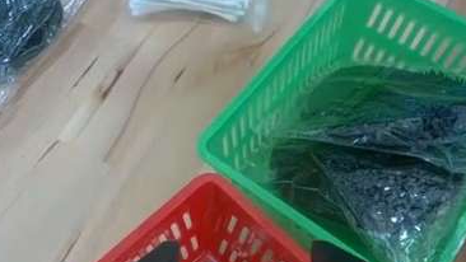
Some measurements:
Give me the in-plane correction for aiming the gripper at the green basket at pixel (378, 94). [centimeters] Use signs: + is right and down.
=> +7.3, -2.8
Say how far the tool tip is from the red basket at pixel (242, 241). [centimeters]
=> 7.6
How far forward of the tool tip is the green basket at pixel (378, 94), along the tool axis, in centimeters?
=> 11.6
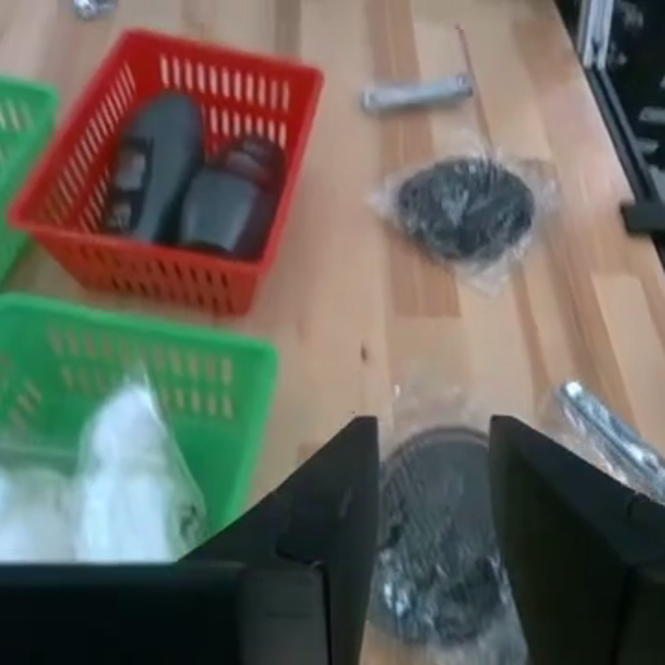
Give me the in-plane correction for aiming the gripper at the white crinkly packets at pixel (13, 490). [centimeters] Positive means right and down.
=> -14.0, +6.4
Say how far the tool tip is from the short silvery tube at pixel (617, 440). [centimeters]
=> 22.1
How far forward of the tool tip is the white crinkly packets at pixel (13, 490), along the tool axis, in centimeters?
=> 7.8
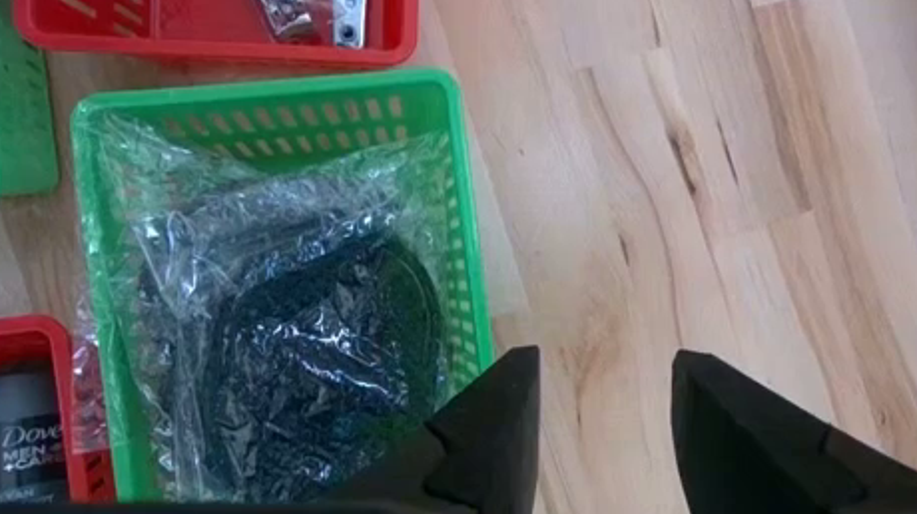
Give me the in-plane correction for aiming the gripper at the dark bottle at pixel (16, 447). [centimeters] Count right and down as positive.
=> -18.1, +7.4
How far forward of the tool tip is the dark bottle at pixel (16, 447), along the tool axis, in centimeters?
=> 7.6
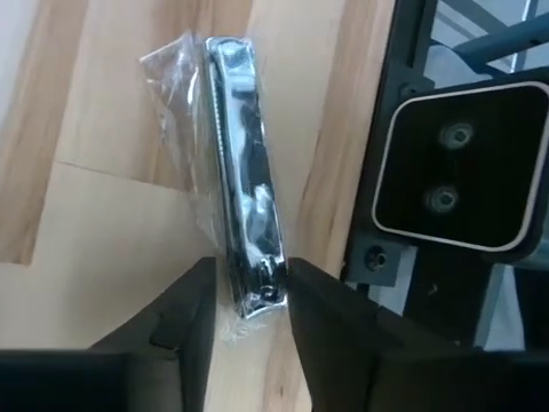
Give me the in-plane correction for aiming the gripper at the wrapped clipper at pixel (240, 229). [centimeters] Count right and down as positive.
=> -0.5, -2.0
